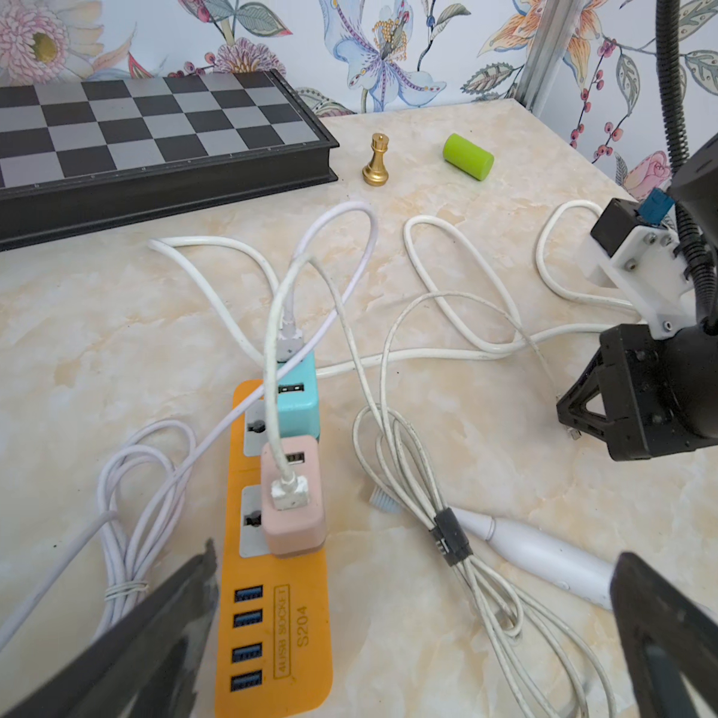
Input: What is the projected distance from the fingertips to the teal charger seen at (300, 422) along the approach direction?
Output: Something like 10.5 cm.
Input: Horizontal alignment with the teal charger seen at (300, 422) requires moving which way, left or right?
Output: Left, judging by the image.
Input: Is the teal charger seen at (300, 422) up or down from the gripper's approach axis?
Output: Move the gripper down.
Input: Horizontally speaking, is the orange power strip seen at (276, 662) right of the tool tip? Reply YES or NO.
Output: NO
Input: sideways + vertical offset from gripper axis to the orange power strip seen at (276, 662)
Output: It's 6.2 cm left and 10.6 cm down.
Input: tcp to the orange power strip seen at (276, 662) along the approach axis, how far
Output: 3.7 cm ahead.
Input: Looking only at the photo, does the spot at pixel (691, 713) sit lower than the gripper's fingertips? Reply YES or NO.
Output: YES.
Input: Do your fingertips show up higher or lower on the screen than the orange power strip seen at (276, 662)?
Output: The fingertips are higher in the picture.
